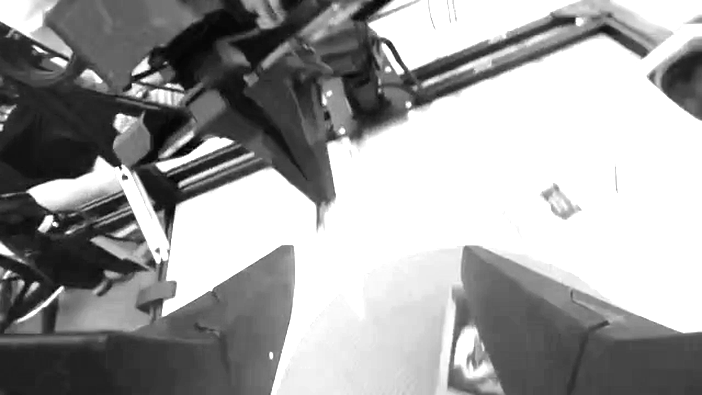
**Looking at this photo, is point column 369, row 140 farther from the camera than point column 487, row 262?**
Yes.

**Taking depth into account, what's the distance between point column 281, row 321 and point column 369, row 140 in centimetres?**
About 47.4 cm.

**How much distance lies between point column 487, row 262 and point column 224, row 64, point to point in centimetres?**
About 15.3 cm.

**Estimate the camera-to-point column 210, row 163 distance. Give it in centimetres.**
About 60.7 cm.

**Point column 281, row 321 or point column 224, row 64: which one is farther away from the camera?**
Point column 224, row 64.

